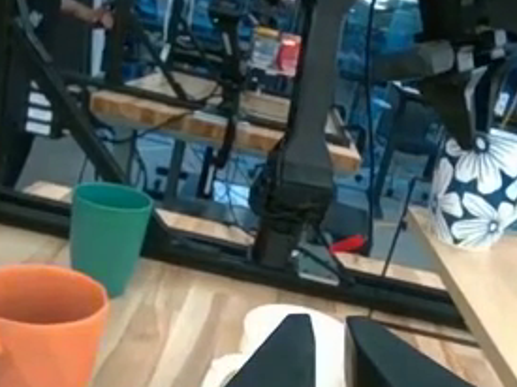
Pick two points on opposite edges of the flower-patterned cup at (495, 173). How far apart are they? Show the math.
True span ≈ 10.8 cm
Edge pixels: (471, 249), (509, 133)
Span in pixels = √((509 - 471)² + (249 - 133)²) = 122 px
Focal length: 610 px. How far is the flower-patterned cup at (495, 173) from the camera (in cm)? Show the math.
Depth = focal length · true span / span in pixels = 610 · 10.8 / 122 = 54.0 cm
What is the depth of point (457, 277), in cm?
47.8
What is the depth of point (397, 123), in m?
4.55
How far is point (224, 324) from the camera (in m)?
0.63
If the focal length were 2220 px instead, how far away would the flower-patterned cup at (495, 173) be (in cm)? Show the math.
Depth = focal length · true span / span in pixels = 2220 · 10.8 / 122 = 196.5 cm
